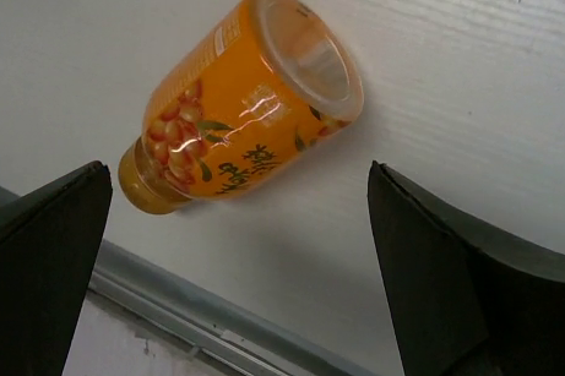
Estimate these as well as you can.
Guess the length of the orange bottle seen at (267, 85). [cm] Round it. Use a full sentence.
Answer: Along its longest axis, the orange bottle seen at (267, 85) measures 12 cm.
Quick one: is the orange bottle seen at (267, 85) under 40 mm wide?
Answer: no
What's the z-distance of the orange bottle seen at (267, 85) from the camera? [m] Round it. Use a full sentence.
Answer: Relative to the camera, the orange bottle seen at (267, 85) sits at a depth of 0.16 m.
